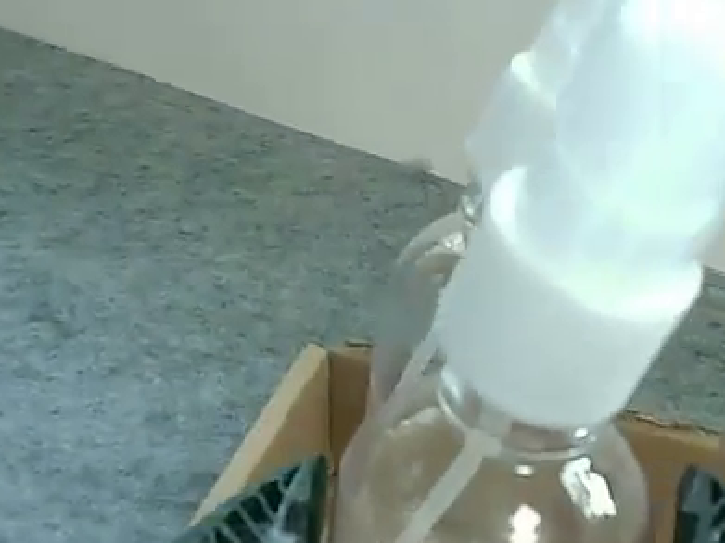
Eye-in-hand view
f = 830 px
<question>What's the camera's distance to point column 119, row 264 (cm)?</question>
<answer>30.6 cm</answer>
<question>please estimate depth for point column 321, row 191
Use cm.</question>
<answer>37.3 cm</answer>
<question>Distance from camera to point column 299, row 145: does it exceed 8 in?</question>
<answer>yes</answer>
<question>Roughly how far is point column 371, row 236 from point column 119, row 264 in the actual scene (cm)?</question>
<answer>9.9 cm</answer>
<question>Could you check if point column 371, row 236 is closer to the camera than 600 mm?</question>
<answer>yes</answer>
